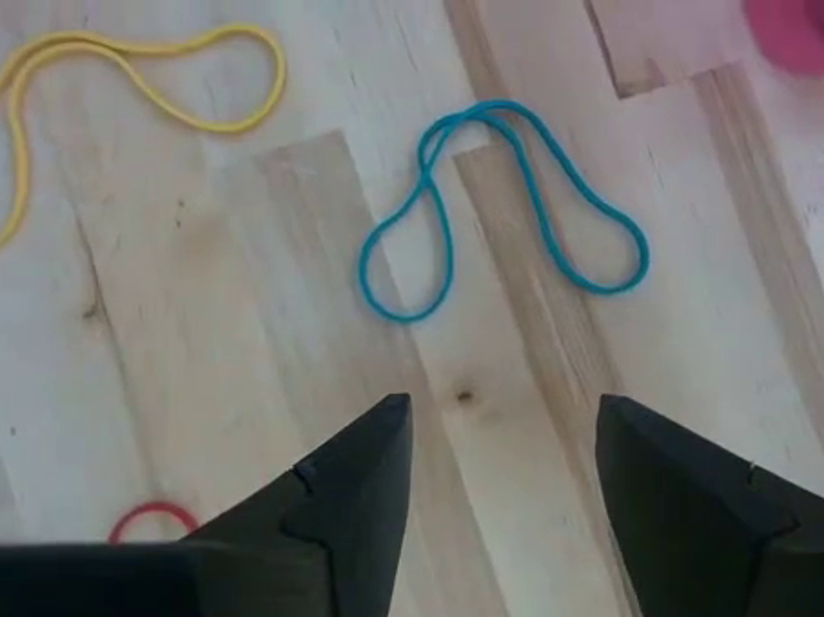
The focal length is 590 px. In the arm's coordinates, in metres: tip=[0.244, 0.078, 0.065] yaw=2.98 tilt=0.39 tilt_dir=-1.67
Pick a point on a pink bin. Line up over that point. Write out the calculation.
Pink bin: pixel (815, 35)
Spot straight below the gripper: (499, 391)
Error right in the image ≈ 0.105 m
Error up in the image ≈ 0.116 m
Image right, in the arm's axes = (cos(yaw), sin(yaw)) = (cos(2.98), sin(2.98)) = (-0.987, 0.161)
Image up, in the arm's axes = (-sin(yaw), cos(yaw)) = (-0.161, -0.987)
Move = error right × image right + error up × image up = 0.105 × (-0.987, 0.161) + 0.116 × (-0.161, -0.987) = (-0.122, -0.098) m
Goal = tip + move = (0.244, 0.078) + (-0.122, -0.098) = (0.122, -0.020) m
Length of the move = √((-0.122)² + (-0.098)²) = 0.156 m
Lined up already (within 0.02 m)? 0.156 ≥ 0.02, so no
